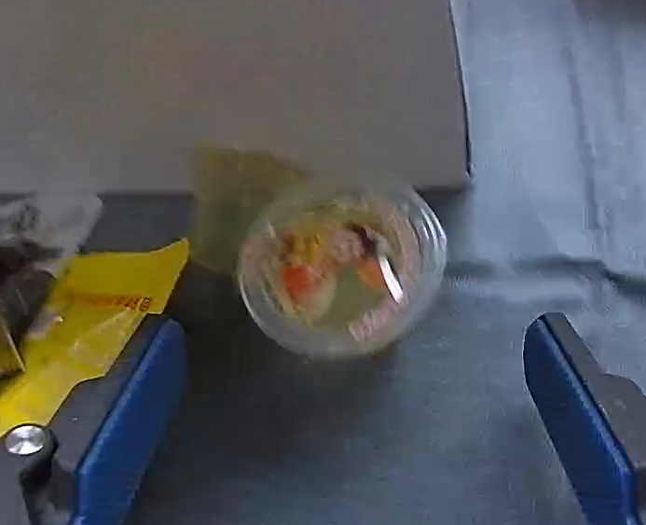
The camera sees the spot at pixel x=121, y=476 at a depth of 3.4 in.
Seen from the camera, the spot at pixel x=508, y=93 lies at a depth of 7.1 in.
Measured from the camera, the spot at pixel x=315, y=418 is 5.6 in away.
The camera sees the spot at pixel x=639, y=496 at a depth of 2.6 in.
Relative to the camera, the spot at pixel x=484, y=122 sits at a depth of 7.0 in.
The camera sees the spot at pixel x=605, y=320 at a depth of 5.2 in.
Relative to the camera, the spot at pixel x=9, y=380 sits at a depth of 5.9 in.
The actual distance between the spot at pixel x=605, y=320 and the spot at pixel x=508, y=93 is close to 3.5 in.
